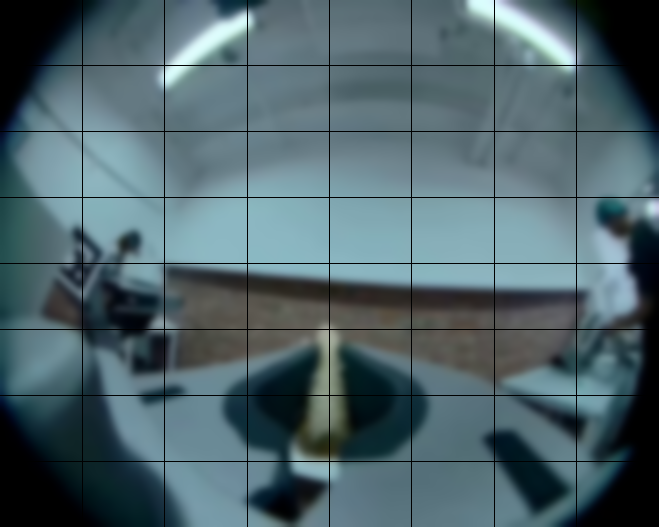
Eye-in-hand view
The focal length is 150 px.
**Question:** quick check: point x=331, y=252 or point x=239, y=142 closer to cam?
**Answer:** point x=331, y=252

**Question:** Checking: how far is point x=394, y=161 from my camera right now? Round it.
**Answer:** 4 feet

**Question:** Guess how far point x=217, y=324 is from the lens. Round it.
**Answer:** 4 feet

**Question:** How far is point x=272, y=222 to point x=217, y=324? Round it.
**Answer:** 3 feet

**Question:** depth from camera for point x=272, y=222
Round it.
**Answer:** 4 feet

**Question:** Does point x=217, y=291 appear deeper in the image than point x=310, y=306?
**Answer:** yes

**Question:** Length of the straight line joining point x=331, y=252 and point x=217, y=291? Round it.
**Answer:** 4 feet

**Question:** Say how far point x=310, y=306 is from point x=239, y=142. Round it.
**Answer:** 7 feet

